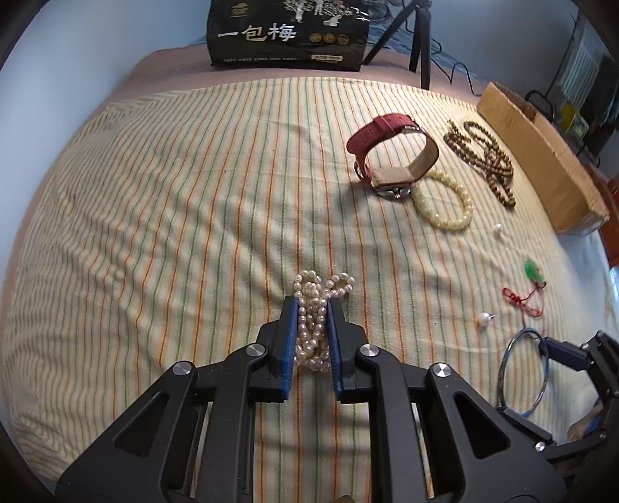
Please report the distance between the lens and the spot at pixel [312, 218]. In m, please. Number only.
0.146
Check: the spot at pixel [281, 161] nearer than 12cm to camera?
no
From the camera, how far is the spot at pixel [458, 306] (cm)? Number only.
12.5
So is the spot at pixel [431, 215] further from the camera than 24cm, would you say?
no
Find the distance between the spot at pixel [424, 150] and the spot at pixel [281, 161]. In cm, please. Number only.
10.6
